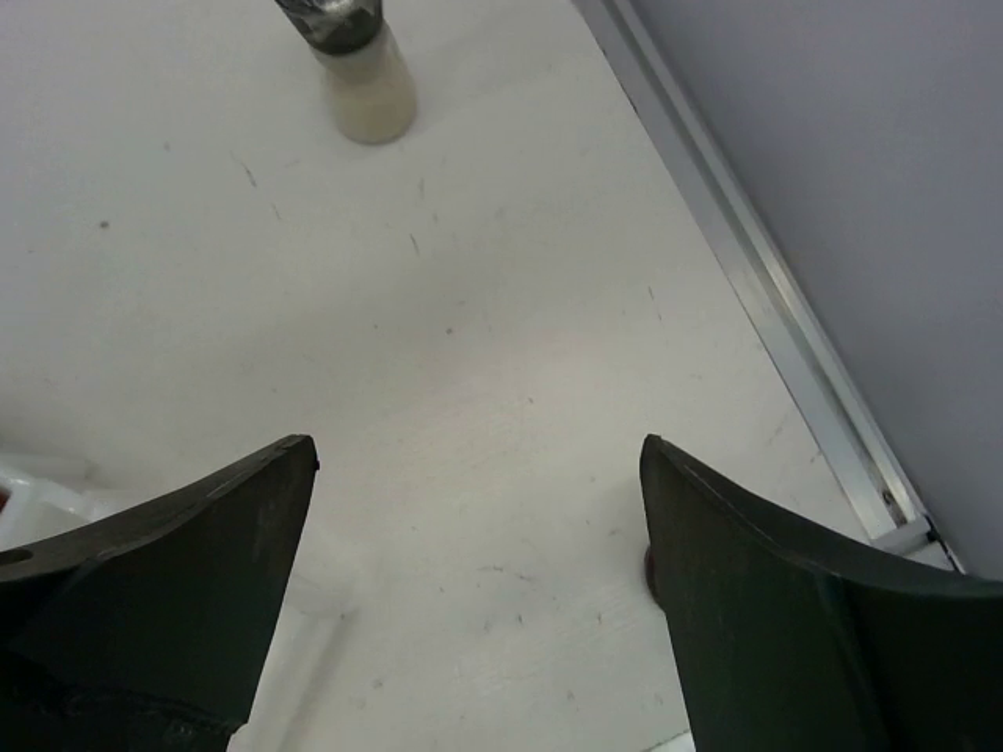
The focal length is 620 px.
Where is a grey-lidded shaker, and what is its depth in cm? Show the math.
Position in the image: (358, 71)
Opposite edges: (325, 75), (394, 41)
Span in the image = sqrt((394 - 325)^2 + (75 - 41)^2) = 77 px
True span: about 4.8 cm
Distance = focal length * true span / span in the image = 620 * 4.8 / 77 = 38.6 cm
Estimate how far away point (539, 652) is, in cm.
39.2
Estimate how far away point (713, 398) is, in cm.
41.4
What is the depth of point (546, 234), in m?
0.435
